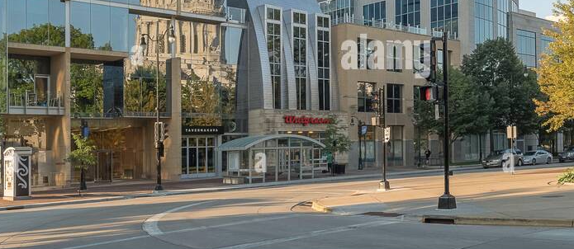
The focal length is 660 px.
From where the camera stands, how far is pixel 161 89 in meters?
47.0

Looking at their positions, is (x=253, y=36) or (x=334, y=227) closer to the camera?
(x=334, y=227)

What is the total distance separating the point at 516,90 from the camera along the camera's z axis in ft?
188

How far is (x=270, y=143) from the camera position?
41.9 metres

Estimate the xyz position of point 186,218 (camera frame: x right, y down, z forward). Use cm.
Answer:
(-283, 269, 1968)

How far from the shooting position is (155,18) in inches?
1850

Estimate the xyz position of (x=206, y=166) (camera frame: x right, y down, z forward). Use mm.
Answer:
(-5746, 3037, 49833)

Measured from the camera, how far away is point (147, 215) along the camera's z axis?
21.2m

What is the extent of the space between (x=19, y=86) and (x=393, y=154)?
32.0m

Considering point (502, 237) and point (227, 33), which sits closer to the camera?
point (502, 237)

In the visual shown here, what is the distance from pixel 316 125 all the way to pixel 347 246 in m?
41.4

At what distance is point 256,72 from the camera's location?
5088cm

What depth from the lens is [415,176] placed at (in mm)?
43953

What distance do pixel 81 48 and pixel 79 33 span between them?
96 cm

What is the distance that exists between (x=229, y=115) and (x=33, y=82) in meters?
13.4

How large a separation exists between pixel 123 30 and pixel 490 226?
115 feet

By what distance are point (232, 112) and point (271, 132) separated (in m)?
3.25

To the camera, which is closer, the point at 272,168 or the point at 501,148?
the point at 272,168

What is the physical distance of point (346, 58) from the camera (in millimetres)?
56820

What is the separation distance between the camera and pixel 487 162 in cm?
5147

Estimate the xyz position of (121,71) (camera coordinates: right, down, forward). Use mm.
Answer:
(-10830, -3589, 45716)

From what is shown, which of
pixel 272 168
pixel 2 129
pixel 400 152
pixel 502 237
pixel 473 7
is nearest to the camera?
pixel 502 237

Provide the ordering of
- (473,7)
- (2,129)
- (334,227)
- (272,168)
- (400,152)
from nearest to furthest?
(334,227) < (2,129) < (272,168) < (400,152) < (473,7)
